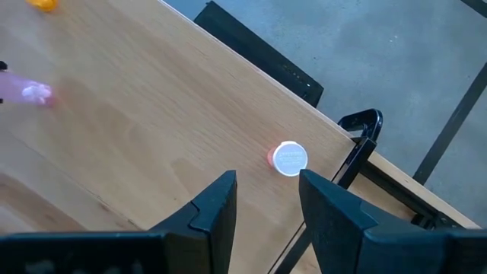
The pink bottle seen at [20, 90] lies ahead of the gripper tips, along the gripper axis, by 14.6 centimeters.
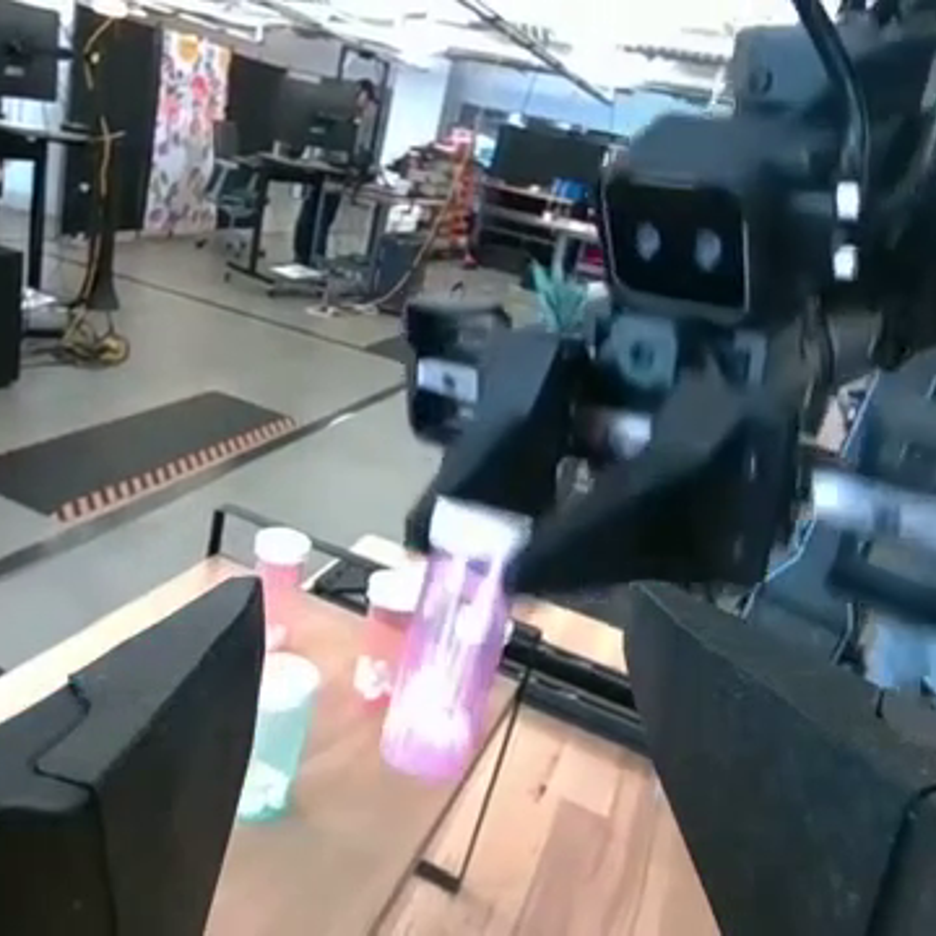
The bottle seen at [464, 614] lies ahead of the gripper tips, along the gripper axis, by 7.7 centimeters.
